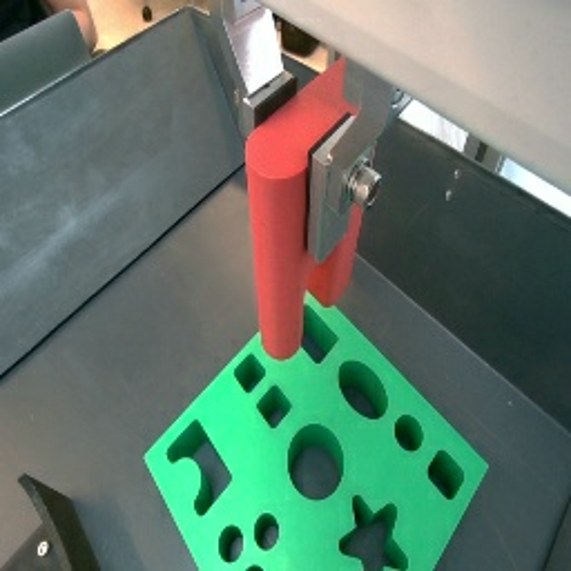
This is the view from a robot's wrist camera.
the round prong seen at column 279, row 246 camera depth:
5 inches.
pixel column 130, row 264 vs pixel column 525, row 159 depth delta:
18 inches.
spatial distance pixel column 558, row 262 to the round prong seen at column 279, row 246:
13 inches.
range pixel column 130, row 264 to pixel column 342, row 344:
13 inches.
viewer distance to pixel column 342, row 344:
15 inches.
3D dist pixel column 540, row 159 to pixel column 56, row 168:
22 inches.
depth to pixel column 545, row 244:
13 inches.
